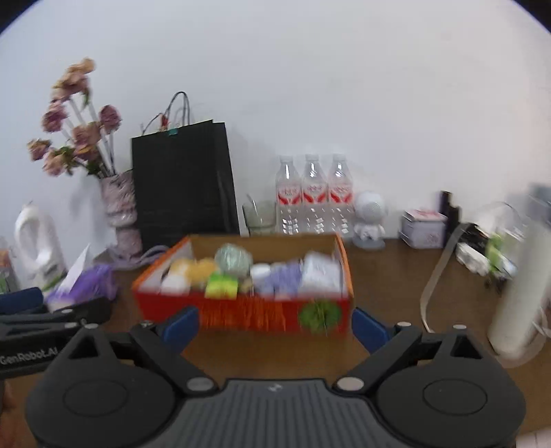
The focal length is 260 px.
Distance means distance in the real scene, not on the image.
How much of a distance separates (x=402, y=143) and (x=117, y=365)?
691 mm

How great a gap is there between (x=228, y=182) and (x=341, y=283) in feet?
1.274

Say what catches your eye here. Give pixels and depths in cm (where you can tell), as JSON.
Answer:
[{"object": "white cylinder", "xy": [520, 289]}, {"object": "green packet", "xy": [222, 286], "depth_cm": 39.5}]

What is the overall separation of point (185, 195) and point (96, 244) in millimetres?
549

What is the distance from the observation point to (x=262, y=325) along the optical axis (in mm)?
338

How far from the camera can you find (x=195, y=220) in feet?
1.943

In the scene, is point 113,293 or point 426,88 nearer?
point 113,293

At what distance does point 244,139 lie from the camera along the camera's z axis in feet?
2.006

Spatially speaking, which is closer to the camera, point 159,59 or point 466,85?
point 466,85

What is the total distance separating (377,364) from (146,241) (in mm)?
679

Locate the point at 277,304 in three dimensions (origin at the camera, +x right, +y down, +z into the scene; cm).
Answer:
(0.1, 7.1, 32.0)

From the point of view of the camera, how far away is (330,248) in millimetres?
517

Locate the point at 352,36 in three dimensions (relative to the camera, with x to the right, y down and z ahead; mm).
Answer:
(192, -543, 464)

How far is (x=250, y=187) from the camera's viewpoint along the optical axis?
2.164ft

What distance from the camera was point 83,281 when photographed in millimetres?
367

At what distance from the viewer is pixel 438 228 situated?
1.820ft

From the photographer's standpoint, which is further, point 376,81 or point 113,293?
point 376,81

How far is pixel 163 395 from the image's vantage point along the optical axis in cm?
4.9
